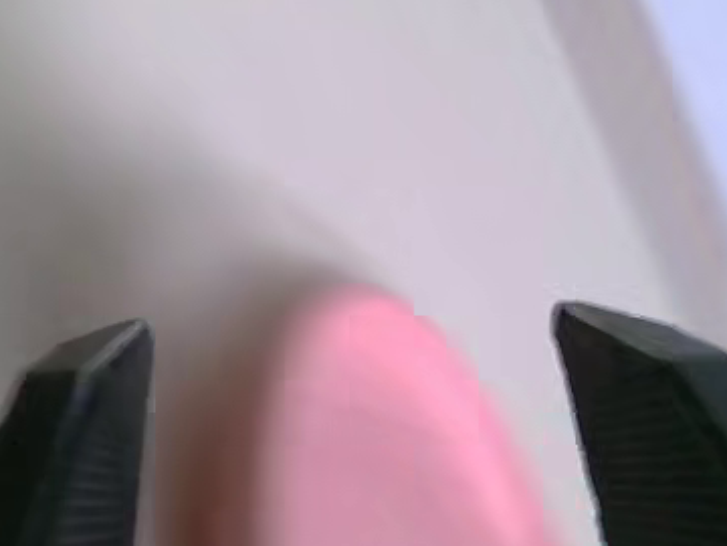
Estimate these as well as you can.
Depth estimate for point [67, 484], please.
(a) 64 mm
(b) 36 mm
(a)
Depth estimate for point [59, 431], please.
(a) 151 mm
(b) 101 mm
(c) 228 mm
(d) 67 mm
(d)
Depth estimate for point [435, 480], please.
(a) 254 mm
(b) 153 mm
(a)
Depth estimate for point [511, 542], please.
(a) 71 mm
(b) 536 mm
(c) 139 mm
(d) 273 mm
(d)
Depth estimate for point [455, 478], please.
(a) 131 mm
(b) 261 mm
(b)
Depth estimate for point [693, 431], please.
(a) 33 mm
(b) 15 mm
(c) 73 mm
(c)
